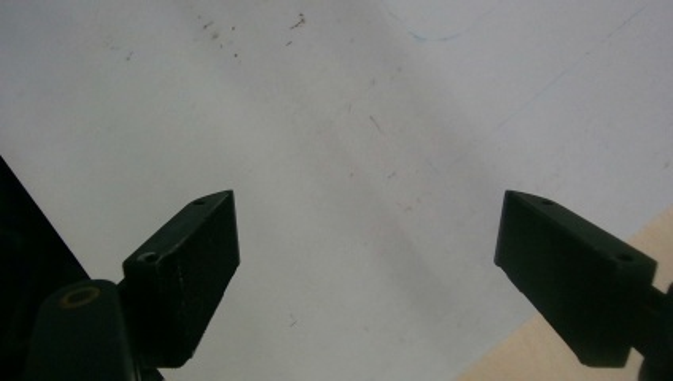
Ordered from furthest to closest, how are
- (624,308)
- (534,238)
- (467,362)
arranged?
(467,362), (534,238), (624,308)

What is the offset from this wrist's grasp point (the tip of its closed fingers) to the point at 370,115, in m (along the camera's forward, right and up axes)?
(0.143, 0.017, 0.062)

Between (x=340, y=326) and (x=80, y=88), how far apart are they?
265 mm

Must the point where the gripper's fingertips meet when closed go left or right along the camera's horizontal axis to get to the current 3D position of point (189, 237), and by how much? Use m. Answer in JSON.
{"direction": "left", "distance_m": 0.040}

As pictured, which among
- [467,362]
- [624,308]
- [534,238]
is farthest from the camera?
[467,362]

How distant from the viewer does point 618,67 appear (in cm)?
25.5

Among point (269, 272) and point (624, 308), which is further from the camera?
point (269, 272)

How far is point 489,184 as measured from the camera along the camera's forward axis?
0.252m

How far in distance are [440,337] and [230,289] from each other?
155 millimetres

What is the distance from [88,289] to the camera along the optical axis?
0.065 m

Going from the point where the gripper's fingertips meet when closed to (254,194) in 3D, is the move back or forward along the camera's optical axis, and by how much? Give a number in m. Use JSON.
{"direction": "forward", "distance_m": 0.142}

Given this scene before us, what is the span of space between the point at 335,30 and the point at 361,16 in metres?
0.022

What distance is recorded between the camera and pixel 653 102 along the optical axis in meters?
0.253

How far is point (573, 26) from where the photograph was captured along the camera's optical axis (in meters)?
0.257

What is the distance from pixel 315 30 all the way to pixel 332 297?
0.199m

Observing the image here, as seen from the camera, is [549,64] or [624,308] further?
[549,64]

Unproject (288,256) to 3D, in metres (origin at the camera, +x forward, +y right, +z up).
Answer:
(0.251, -0.035, -0.048)

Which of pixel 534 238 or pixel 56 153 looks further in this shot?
pixel 56 153

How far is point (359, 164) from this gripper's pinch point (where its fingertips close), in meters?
0.144

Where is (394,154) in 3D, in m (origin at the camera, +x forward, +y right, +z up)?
(0.254, 0.043, 0.026)

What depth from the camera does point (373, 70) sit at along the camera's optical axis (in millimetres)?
258

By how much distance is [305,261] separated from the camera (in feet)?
0.823

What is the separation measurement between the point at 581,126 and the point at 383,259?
0.579 feet

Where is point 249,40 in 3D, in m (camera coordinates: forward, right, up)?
(0.260, -0.065, 0.113)

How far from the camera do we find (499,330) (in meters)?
0.246

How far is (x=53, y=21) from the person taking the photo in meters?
0.264

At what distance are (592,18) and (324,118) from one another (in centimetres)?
21.5
